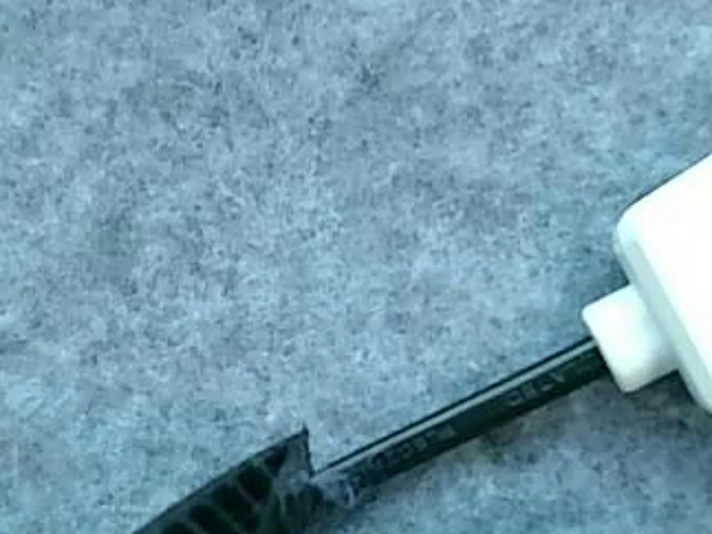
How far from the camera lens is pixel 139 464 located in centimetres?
13.6

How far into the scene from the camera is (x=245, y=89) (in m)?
0.14

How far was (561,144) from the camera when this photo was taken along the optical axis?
5.17 inches

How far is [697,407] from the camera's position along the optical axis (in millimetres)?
125

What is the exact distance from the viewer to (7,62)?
14.5cm

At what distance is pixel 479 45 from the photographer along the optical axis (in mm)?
135

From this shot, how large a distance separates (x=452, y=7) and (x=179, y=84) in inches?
1.53

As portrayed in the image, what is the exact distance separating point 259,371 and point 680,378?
0.180 feet

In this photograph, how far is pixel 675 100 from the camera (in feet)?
0.42

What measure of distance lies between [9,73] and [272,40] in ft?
0.13

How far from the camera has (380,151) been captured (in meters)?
0.14

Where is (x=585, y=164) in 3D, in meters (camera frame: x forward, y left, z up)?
(0.131, -0.030, 0.013)

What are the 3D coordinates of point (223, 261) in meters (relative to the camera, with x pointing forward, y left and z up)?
(0.137, 0.018, 0.001)

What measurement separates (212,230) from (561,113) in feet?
0.16

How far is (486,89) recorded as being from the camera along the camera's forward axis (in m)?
0.13

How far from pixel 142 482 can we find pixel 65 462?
0.01m

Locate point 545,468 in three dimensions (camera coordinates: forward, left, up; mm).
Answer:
(127, -24, -26)
